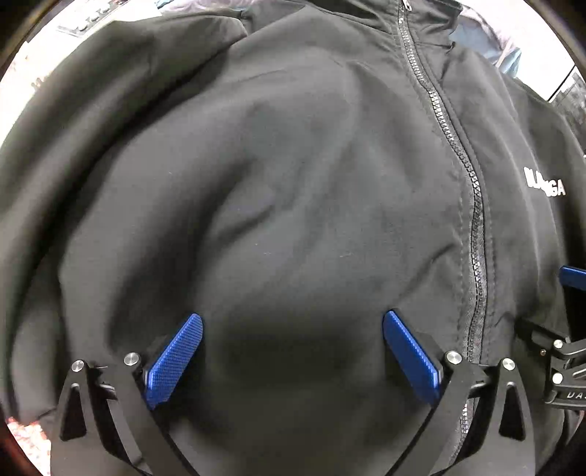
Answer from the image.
### Distance of the point at column 180, row 260 from the lens? Give it in centimeters. Roughly is fine.
~12 centimetres

### Distance of the point at column 255, row 170 from the lens? Give it in centimeters. Roughly is fine.
~13 centimetres

### Distance of the point at column 386, row 127 from the lens? Give it in centimeters. Roughly is fine.
~13 centimetres

### Distance of the point at column 390, row 207 from the lens? Give it in centimeters. Roughly is fine.
~12 centimetres

### Distance of the point at column 130, row 318 from the lens? Give it in centimeters. Roughly is fine.
~12 centimetres

### Distance of the point at column 445, row 324 from the lens? Give it in centimeters. Roughly is fine.
~11 centimetres

### Roughly how far is the point at column 390, row 207 from the point at column 386, row 127 in the actual scene? Give it in centimeters. Roughly is fine.
~6 centimetres

